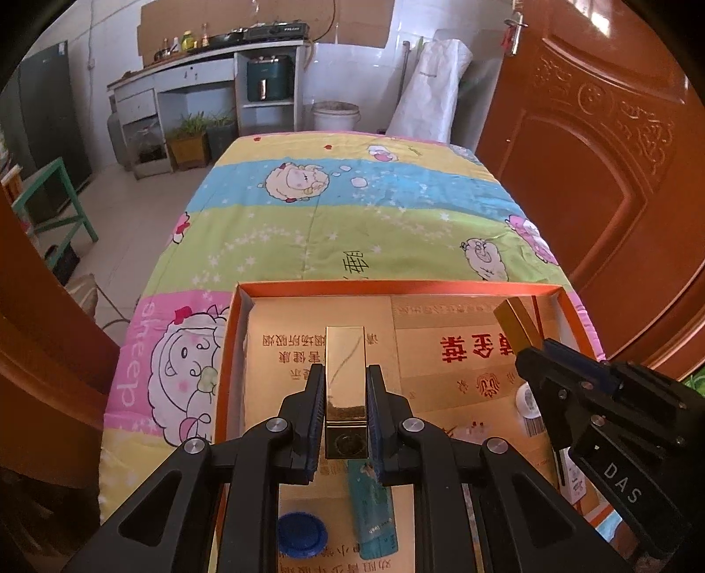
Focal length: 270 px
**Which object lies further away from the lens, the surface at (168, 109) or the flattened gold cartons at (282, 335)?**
the surface at (168, 109)

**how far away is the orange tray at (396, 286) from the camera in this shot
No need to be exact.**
approximately 0.20 metres

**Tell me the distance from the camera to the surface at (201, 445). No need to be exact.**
approximately 0.06 metres

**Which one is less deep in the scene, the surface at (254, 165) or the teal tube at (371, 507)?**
the teal tube at (371, 507)

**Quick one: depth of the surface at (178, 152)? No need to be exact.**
approximately 1.22 metres

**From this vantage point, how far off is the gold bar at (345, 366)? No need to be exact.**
approximately 0.11 metres

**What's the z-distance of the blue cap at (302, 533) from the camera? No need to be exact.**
approximately 0.11 metres

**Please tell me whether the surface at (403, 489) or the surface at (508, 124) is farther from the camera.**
the surface at (508, 124)

